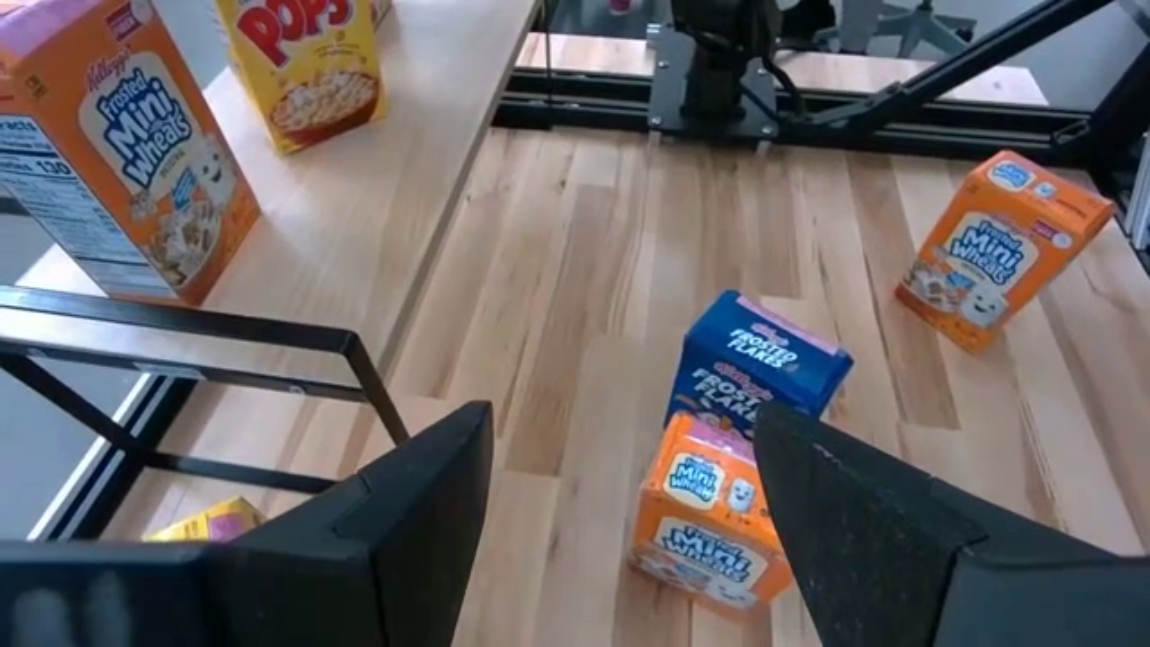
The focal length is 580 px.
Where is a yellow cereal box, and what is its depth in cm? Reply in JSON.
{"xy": [300, 42], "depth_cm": 31.1}
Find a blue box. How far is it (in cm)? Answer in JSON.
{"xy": [751, 360], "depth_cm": 28.3}
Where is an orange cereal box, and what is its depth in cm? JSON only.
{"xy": [705, 545], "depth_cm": 26.9}
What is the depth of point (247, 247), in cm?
30.0
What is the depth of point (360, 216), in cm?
31.4
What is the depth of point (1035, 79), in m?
0.651
